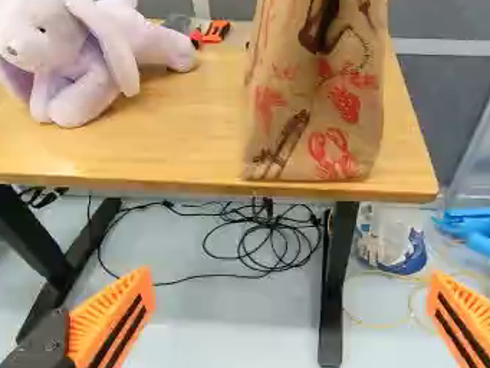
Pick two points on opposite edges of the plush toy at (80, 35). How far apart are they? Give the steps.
Real size ≈ 24.4 cm
Edge pixels: (0, 77), (135, 8)
Size in the image = sqrt((135 - 0)^2 + (77 - 8)^2) = 152 px
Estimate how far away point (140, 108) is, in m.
0.589
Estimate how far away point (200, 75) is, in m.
0.676
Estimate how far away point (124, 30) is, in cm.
57.3
